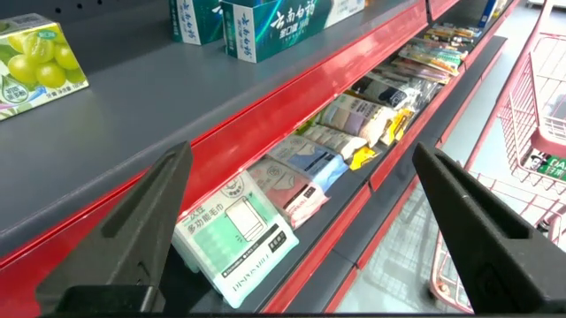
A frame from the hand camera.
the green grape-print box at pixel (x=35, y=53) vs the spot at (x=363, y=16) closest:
the green grape-print box at pixel (x=35, y=53)
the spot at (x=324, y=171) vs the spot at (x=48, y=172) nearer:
the spot at (x=48, y=172)
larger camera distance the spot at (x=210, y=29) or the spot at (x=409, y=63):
the spot at (x=409, y=63)
